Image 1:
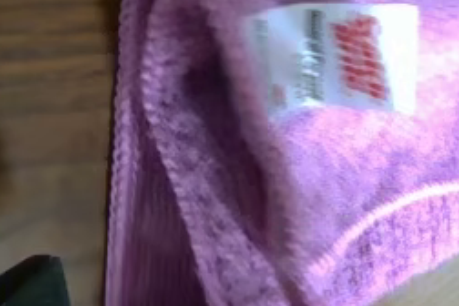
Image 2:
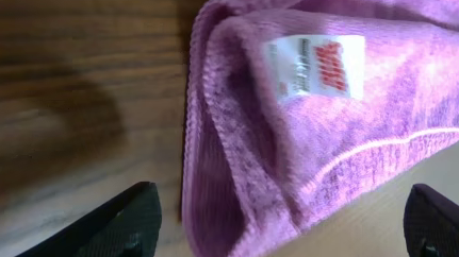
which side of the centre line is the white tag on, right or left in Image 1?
right
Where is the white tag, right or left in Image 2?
right
